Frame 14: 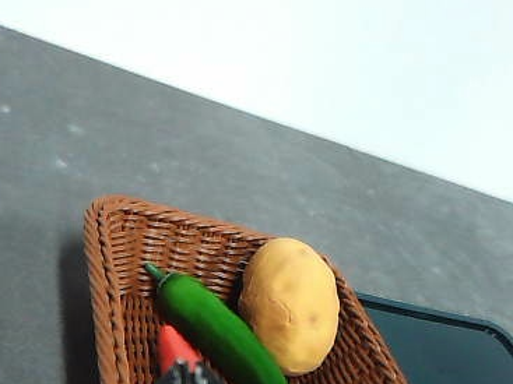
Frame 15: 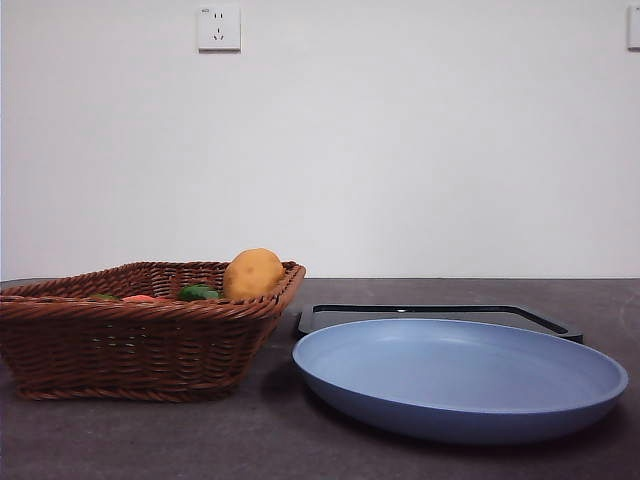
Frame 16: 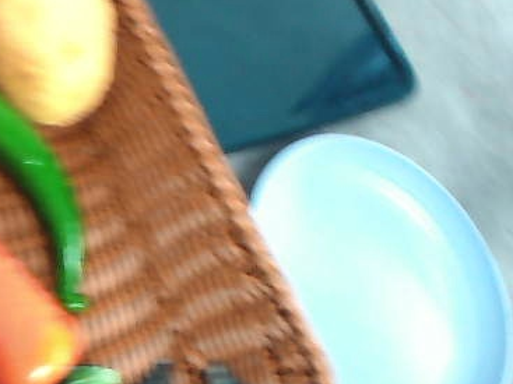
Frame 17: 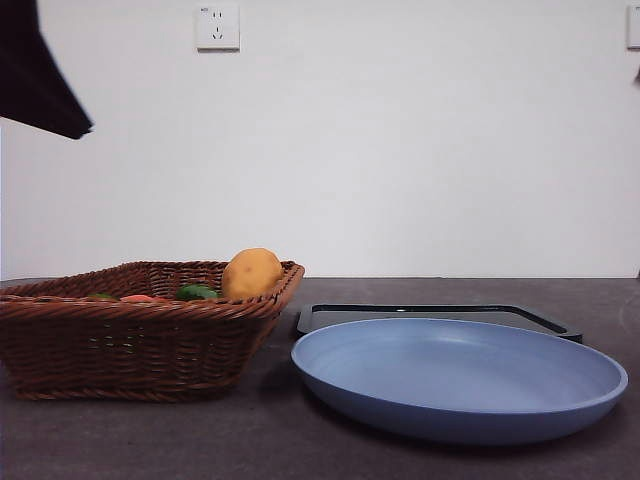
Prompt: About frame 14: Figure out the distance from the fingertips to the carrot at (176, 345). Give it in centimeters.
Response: 22.9

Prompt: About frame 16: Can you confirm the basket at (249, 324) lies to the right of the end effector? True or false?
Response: True

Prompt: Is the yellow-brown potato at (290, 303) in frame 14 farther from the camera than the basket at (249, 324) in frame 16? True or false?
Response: True

